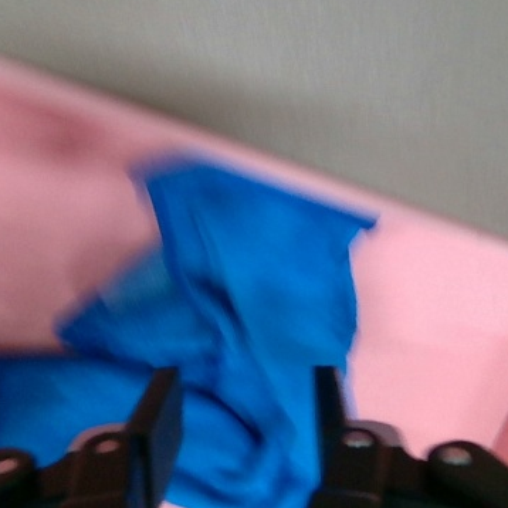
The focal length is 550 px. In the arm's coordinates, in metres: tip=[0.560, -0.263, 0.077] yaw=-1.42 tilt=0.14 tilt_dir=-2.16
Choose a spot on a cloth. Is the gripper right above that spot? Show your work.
Cloth: pixel (250, 294)
Spot straight below the gripper: (239, 335)
Offset right in the picture ≈ 0.004 m
Offset up in the picture ≈ 0.017 m
Picture right, in the arm's axes = (cos(yaw), sin(yaw)) = (cos(-1.42), sin(-1.42)) = (0.150, -0.989)
Picture up, in the arm's axes = (-sin(yaw), cos(yaw)) = (0.989, 0.150)
Move = offset right * picture right + offset up * picture up = 0.004 * (0.150, -0.989) + 0.017 * (0.989, 0.150) = (0.017, -0.001) m
Goal = tip + move = (0.560, -0.263) + (0.017, -0.001) = (0.577, -0.264) m
Distance to move = sqrt(0.017^2 + (-0.001)^2) = 0.017 m
Lined up (within 0.02 m)? 0.017 < 0.02, so yes
